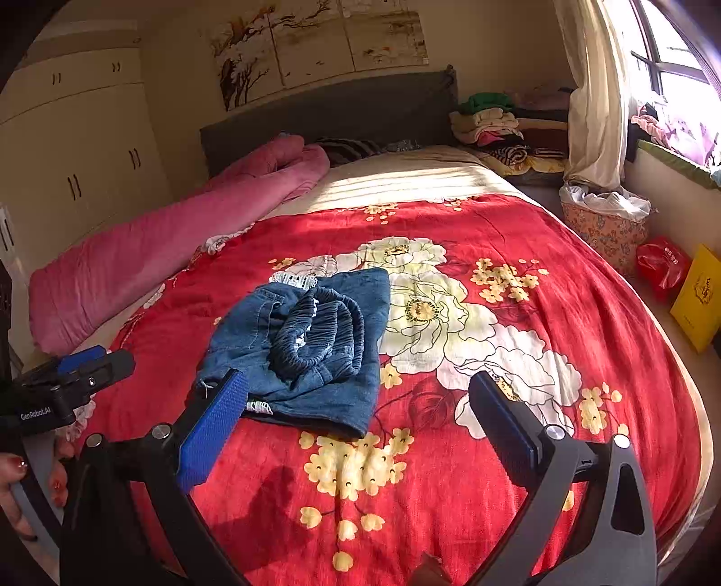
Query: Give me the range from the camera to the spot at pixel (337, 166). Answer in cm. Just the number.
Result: 149
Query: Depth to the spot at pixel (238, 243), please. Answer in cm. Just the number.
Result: 64
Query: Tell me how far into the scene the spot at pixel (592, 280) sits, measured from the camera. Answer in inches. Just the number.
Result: 11
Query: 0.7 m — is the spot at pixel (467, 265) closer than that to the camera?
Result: yes
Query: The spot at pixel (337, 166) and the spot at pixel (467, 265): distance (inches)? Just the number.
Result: 53
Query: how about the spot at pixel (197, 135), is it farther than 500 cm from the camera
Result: no
